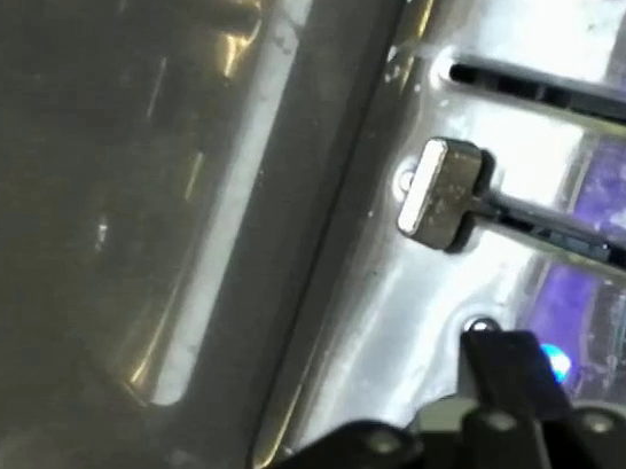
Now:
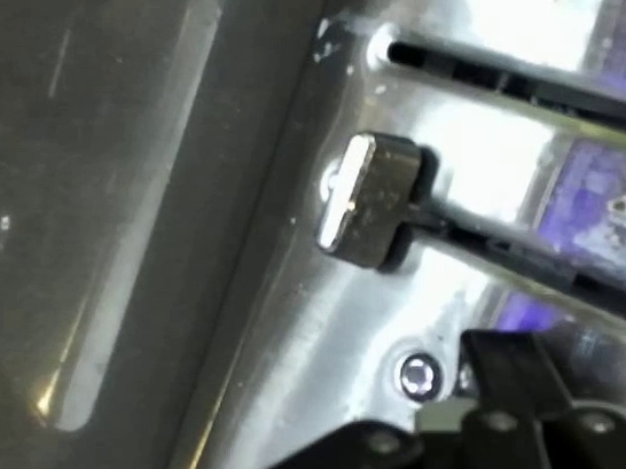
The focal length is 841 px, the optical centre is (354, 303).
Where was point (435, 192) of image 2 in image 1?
[492, 186]
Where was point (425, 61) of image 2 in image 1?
[476, 78]
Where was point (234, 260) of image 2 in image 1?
[312, 252]
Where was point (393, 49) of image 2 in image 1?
[454, 70]
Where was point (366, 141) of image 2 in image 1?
[439, 145]
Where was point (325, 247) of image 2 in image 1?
[406, 231]
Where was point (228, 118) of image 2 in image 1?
[305, 131]
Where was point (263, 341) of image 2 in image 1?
[343, 316]
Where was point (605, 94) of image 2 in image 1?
out of view
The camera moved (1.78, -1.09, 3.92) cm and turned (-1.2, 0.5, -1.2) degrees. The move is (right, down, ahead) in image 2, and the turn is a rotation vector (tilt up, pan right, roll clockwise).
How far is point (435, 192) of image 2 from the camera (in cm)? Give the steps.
Same point in image 1: (492, 186)
Lens distortion: small
With the camera's turn undone = (492, 186) rotated by (1.2, -0.5, 1.2) degrees = (487, 171)
Parallax in x = 487 - 435 = 52 px
Pixels from centre = 487 - 354 = 133 px
Depth = (focal length · move right - pixels from centre · move ahead) / parallax = (841 · 1.78 - 133 · 3.92) / 52 = (1496.98 - 521.36) / 52 = 975.62 / 52 = 18.8 cm
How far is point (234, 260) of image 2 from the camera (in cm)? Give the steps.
Same point in image 1: (312, 252)
Lens distortion: small
With the camera's turn undone = (312, 252) rotated by (1.2, -0.5, 1.2) degrees = (306, 233)
Parallax in x = 306 - 234 = 72 px
Pixels from centre = 306 - 354 = -48 px
Depth = (focal length · move right - pixels from centre · move ahead) / parallax = (841 · 1.78 - (-48) · 3.92) / 72 = (1496.98 - (-188.16)) / 72 = 1685.14 / 72 = 23.4 cm
